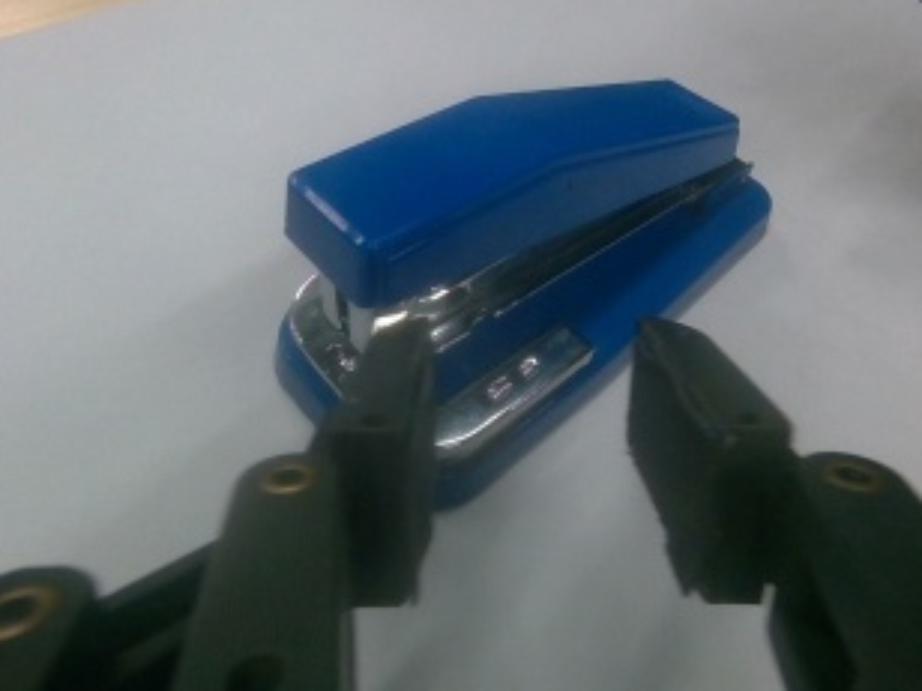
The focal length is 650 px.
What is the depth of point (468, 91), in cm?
21.8
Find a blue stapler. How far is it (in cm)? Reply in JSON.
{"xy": [528, 219], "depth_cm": 11.5}
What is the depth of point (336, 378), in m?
0.120
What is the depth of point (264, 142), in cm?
19.4
